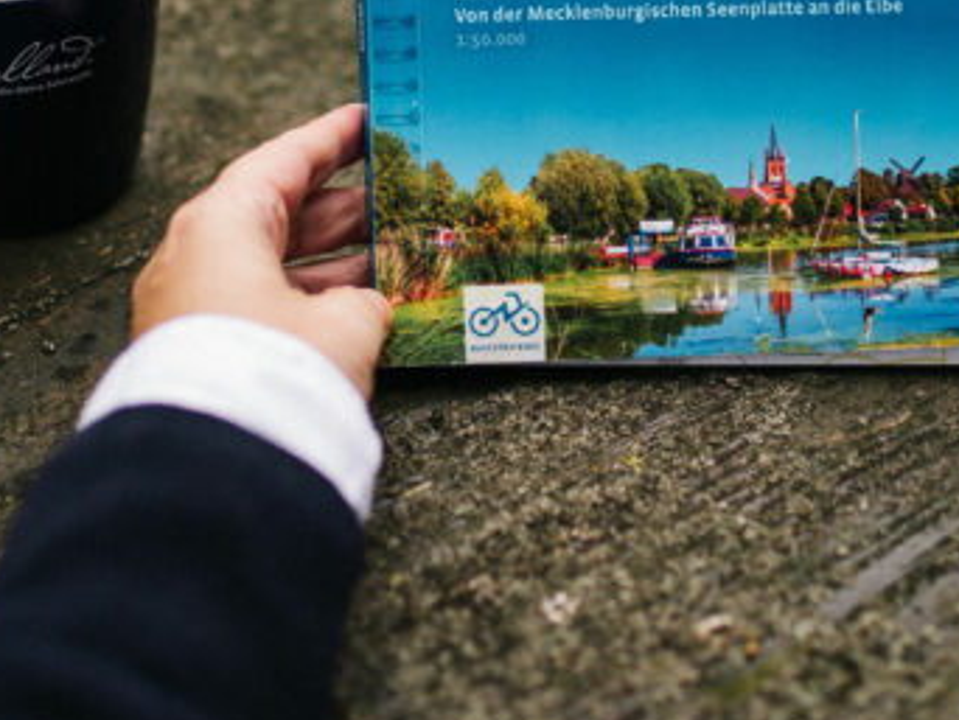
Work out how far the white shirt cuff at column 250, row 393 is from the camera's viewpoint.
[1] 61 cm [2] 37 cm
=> [1] 61 cm
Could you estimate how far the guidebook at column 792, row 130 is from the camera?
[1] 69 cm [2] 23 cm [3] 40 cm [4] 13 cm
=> [1] 69 cm
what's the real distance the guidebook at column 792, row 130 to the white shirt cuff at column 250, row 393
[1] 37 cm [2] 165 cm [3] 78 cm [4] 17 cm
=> [4] 17 cm
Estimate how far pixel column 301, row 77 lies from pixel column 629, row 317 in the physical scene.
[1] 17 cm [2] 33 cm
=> [1] 17 cm
